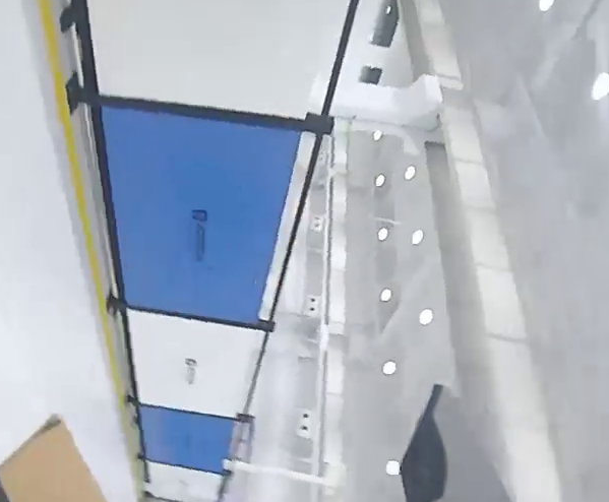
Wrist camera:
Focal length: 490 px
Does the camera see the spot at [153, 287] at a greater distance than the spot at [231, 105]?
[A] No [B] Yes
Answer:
[B]
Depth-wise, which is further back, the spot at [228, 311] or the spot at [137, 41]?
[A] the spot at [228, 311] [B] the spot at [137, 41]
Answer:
[A]
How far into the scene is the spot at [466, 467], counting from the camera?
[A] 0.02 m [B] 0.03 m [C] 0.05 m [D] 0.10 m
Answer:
[D]
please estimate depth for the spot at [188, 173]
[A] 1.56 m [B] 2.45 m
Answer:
[B]
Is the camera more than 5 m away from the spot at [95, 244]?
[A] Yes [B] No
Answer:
[B]
